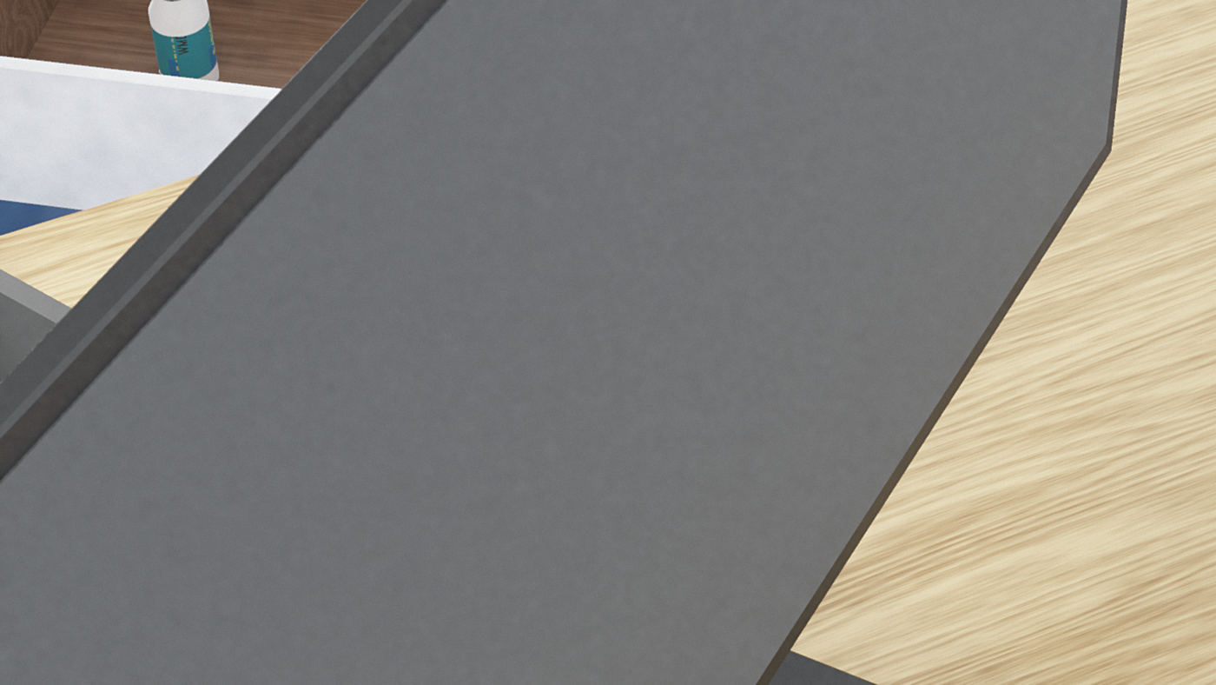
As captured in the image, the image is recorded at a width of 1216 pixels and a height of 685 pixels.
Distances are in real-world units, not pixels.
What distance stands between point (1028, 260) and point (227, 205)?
55.4 cm

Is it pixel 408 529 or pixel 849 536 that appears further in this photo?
pixel 849 536

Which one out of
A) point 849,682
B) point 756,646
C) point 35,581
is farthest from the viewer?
point 849,682

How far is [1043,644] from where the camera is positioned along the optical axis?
3.496ft

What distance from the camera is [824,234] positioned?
32.58 inches

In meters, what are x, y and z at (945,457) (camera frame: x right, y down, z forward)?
(0.130, 0.044, 1.133)

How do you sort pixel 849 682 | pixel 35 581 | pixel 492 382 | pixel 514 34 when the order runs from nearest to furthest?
pixel 35 581 < pixel 514 34 < pixel 492 382 < pixel 849 682

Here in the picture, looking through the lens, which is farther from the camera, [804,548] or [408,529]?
[804,548]

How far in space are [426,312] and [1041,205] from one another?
1.504ft

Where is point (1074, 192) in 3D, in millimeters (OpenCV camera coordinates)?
(169, -54, 1066)

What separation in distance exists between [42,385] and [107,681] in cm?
7.4

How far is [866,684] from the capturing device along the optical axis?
1.043 m

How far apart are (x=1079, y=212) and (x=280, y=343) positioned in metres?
0.720

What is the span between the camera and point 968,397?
1.155m

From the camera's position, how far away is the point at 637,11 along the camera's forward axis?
26.01 inches

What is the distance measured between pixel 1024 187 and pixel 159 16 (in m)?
1.403

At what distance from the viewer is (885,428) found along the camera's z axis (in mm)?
944

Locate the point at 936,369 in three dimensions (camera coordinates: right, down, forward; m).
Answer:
(0.109, 0.009, 0.976)

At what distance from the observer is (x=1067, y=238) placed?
3.998 feet

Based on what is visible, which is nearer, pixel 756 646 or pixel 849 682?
pixel 756 646

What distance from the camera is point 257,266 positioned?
1.780 ft

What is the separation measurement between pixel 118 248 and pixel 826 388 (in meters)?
0.454

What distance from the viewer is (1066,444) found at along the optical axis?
113.6cm
